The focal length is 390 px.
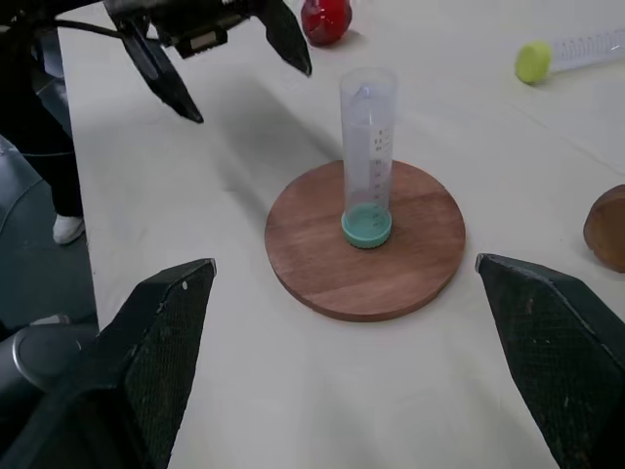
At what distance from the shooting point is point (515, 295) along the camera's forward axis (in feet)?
0.275

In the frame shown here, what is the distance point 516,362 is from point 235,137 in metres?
0.336

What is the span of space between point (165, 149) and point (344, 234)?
0.711ft

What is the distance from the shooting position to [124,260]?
0.297m

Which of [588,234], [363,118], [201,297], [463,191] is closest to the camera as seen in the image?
[201,297]

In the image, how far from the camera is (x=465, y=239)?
259mm

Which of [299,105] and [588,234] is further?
[299,105]

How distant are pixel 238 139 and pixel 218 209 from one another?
0.090 metres

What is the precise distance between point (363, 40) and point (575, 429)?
48.1 centimetres

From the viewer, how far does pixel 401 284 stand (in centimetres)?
24.4

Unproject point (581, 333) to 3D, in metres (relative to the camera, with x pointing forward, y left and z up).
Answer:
(0.064, -0.045, -0.016)

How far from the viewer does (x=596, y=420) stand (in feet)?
0.198

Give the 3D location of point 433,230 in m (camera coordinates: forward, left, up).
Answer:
(0.267, -0.085, 0.004)

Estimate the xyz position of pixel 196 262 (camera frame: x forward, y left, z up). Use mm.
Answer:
(95, 28, -6)

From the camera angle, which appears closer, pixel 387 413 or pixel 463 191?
pixel 387 413

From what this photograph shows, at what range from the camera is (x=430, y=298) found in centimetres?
24.0

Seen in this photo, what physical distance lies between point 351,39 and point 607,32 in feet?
0.854

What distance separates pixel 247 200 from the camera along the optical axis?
317mm

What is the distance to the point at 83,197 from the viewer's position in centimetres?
35.0

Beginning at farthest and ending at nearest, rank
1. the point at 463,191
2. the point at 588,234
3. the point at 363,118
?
the point at 463,191 → the point at 588,234 → the point at 363,118

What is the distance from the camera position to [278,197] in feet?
0.986

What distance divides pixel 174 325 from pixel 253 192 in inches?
10.07

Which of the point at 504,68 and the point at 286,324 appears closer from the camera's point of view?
the point at 286,324
